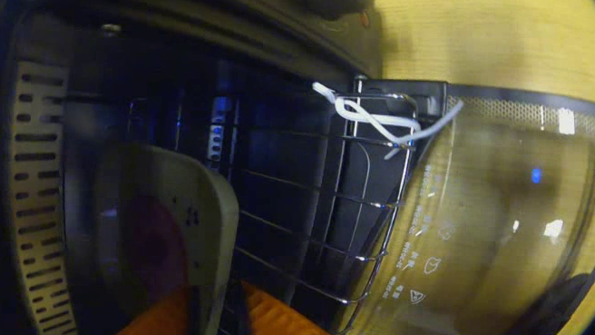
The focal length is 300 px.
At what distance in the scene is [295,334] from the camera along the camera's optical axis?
9.0cm

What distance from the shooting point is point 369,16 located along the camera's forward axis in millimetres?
147

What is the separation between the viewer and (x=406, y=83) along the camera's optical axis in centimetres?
15.9

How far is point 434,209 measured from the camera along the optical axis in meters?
0.161

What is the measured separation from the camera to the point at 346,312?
7.25 inches

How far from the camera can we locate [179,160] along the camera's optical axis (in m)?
0.134

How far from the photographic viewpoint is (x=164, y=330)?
0.082 m

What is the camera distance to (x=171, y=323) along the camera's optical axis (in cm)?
8.8

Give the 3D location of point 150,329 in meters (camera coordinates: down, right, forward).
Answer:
(0.069, -0.048, 0.081)

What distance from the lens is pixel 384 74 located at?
6.71 inches
